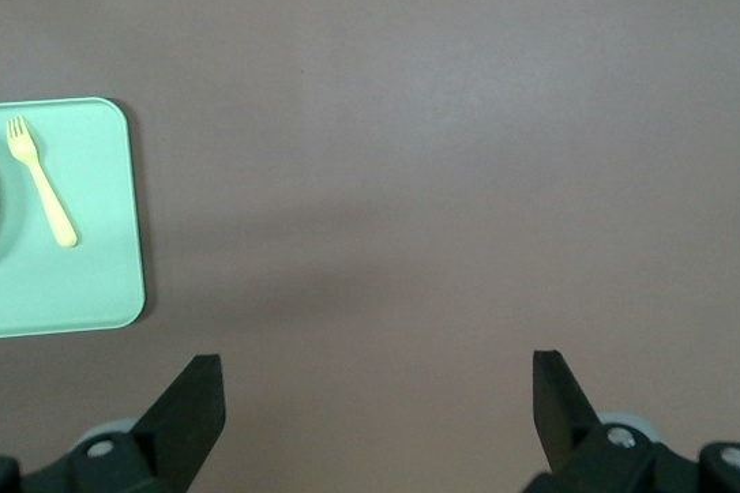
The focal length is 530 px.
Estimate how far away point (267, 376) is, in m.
0.624
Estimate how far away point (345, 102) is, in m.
0.610
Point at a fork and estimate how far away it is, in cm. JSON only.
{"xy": [42, 181], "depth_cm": 59.4}
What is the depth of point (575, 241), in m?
0.631
